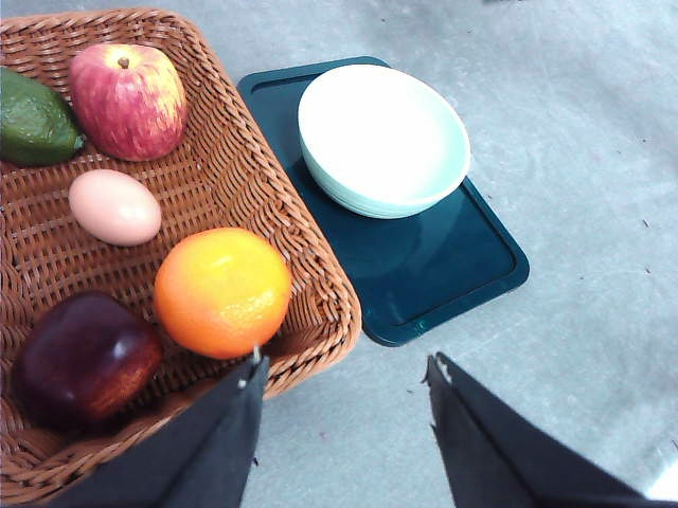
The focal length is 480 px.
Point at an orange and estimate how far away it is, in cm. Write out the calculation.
Location: (222, 291)
Opposite edges: (163, 262), (281, 321)
Apparent size = sqrt((281 - 163)**2 + (321 - 262)**2) = 132 px
True size ~ 7.3 cm
Depth = focal length * true size / apparent size = 480 * 7.3 / 132 = 26.5 cm
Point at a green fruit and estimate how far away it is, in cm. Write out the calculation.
Location: (40, 134)
Opposite edges: (41, 85), (41, 164)
Apparent size = 164 - 85 = 79 px
True size ~ 5.0 cm
Depth = focal length * true size / apparent size = 480 * 5.0 / 79 = 30.4 cm
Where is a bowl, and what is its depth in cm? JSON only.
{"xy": [387, 147], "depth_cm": 42.5}
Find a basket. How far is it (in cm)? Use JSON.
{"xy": [222, 179], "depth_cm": 34.8}
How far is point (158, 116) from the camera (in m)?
0.313
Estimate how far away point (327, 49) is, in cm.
49.0
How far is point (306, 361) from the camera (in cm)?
26.4
